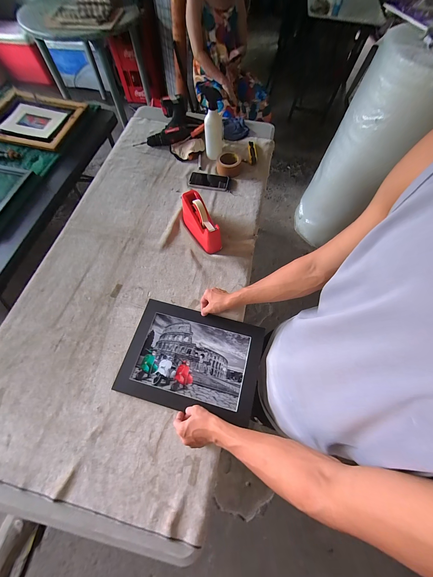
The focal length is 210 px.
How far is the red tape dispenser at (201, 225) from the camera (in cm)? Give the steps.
Edges: (182, 194), (218, 252)
Physical size across the view ≈ 23.7 cm
Size in the image = √((218 - 182)² + (252 - 194)²) = 68 px
Depth = focal length · physical size / size in the image = 210 · 23.7 / 68 = 73.2 cm
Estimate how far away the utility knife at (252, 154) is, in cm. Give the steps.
Edges: (251, 141), (253, 165)
Physical size across the view ≈ 11.1 cm
Size in the image = √((253 - 251)² + (165 - 141)²) = 24 px
Depth = focal length · physical size / size in the image = 210 · 11.1 / 24 = 97.1 cm
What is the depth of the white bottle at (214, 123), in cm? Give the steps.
Edges: (211, 86), (213, 161)
Physical size across the view ≈ 30.1 cm
Size in the image = √((213 - 211)² + (161 - 86)²) = 75 px
Depth = focal length · physical size / size in the image = 210 · 30.1 / 75 = 84.3 cm
